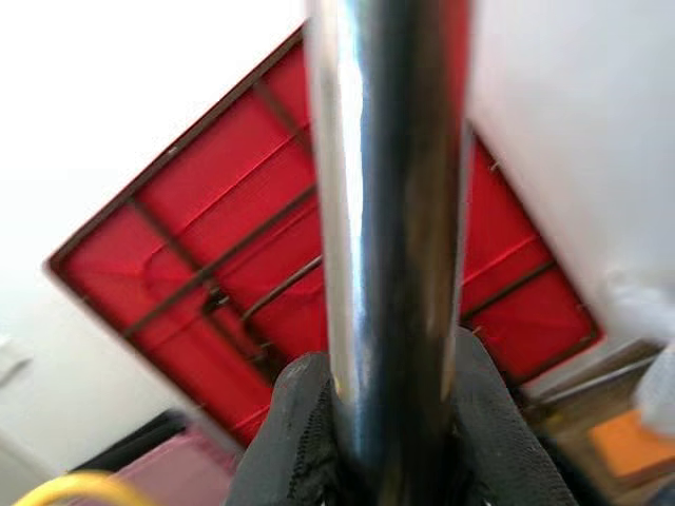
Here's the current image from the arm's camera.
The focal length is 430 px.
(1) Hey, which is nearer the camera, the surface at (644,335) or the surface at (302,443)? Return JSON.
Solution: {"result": "surface at (302,443)"}
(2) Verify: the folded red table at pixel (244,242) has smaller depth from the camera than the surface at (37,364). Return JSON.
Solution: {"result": true}
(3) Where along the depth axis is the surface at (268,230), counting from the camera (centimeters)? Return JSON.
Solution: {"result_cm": 85.6}
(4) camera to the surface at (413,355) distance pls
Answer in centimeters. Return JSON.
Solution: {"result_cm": 6.2}
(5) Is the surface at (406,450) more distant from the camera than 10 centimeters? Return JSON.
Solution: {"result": false}
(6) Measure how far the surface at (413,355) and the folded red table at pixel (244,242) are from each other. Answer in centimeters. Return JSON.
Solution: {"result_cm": 82.9}
